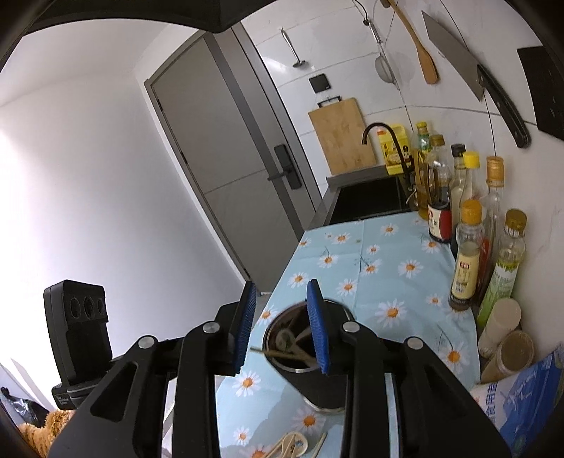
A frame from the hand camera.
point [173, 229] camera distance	5 feet
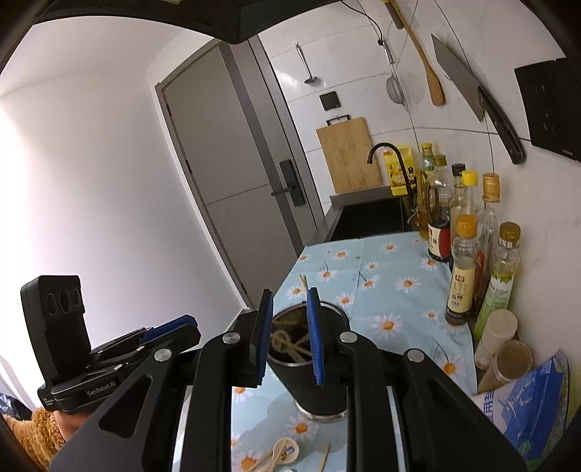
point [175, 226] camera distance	5 feet
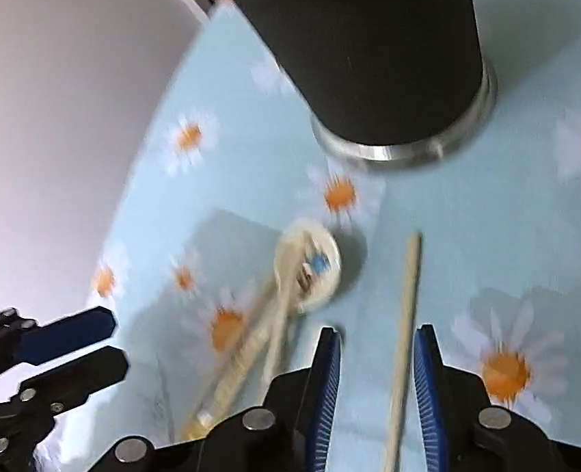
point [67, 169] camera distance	4 feet
